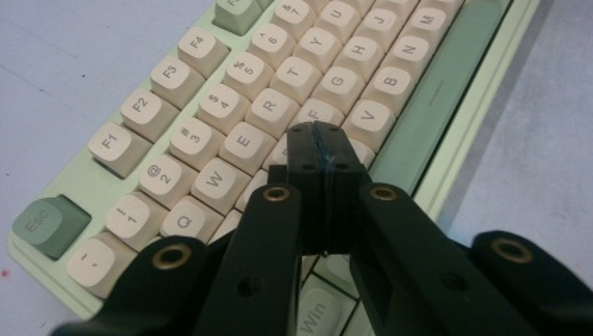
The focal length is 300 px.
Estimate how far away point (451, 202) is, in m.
0.130
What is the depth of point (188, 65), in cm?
13.6
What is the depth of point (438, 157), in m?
0.117
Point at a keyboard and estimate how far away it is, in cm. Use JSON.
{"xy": [210, 105], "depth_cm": 12.5}
